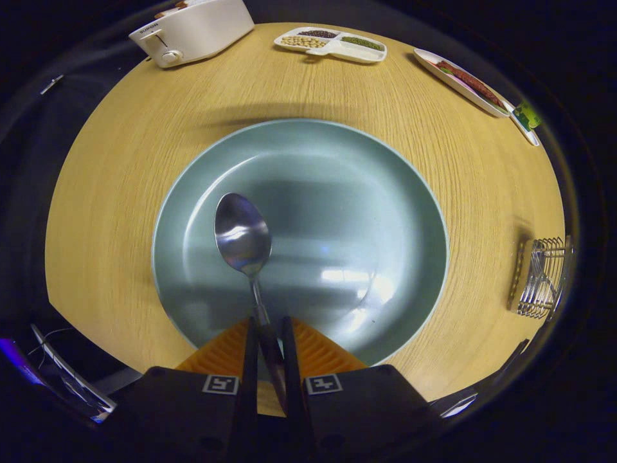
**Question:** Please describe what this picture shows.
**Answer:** A gripper holds a metal spoon over a large pale green dish on a wooden table, with a white appliance, a divided dish, a plate of food and a wire rack around the edges.

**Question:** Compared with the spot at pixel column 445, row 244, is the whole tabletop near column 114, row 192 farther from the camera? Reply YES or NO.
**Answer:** YES

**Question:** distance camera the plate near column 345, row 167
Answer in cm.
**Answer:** ~15.4 centimeters

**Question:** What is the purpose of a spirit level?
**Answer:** A spirit level shows whether a surface is perfectly horizontal or vertical.

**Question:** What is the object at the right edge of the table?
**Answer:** A metal wire rack

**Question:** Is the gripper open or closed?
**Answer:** Closed around a spoon handle

